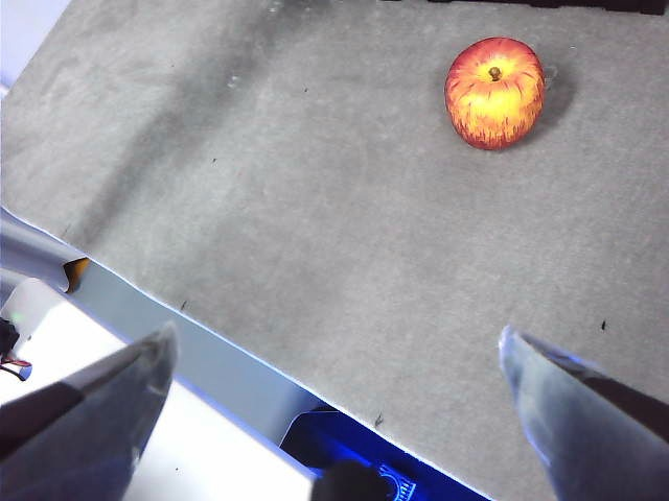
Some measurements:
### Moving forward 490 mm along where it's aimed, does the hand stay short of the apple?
No.

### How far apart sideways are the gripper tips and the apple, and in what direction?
104 mm right.

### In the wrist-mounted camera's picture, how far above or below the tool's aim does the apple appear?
57 mm up.

